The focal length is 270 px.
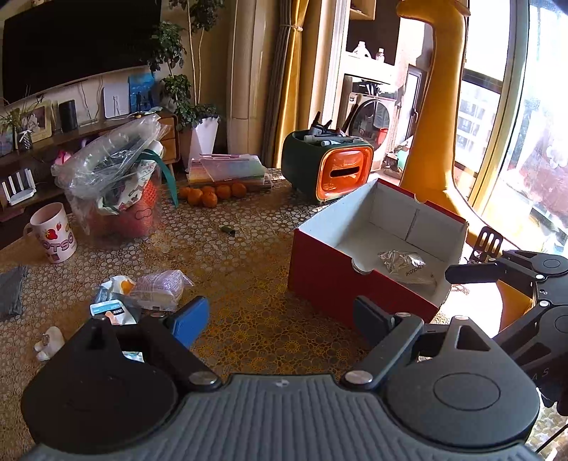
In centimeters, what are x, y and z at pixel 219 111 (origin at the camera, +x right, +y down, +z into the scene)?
(-44.0, -89.4, 173.0)

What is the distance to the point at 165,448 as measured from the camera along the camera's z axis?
35mm

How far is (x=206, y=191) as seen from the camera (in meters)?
0.592

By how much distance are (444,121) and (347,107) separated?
119.6 centimetres

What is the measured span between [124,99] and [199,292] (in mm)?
1822

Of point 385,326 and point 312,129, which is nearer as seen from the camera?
point 385,326

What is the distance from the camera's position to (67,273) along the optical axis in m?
0.371

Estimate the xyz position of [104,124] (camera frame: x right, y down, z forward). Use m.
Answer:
(-1.139, -0.723, 1.333)

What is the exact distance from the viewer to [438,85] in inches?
24.38

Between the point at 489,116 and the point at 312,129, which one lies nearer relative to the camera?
the point at 312,129

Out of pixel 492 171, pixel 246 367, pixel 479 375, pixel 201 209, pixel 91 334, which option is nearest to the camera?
pixel 479 375

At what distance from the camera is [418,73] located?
6.646ft

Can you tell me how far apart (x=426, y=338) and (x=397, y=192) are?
47.4 cm

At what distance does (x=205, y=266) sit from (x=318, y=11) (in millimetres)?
1701

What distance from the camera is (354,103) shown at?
5.663ft

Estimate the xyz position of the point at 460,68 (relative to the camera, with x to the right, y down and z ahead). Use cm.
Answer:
(56.0, -52.2, 55.9)

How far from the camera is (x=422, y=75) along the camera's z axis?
206.3 centimetres

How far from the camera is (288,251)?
0.481 metres

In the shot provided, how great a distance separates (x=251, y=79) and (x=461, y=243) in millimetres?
1628

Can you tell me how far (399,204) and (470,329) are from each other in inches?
18.83

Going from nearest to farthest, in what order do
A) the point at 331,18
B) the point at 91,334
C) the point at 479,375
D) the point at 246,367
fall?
the point at 479,375 → the point at 91,334 → the point at 246,367 → the point at 331,18

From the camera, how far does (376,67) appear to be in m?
1.713

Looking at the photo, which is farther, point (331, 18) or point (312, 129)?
point (331, 18)
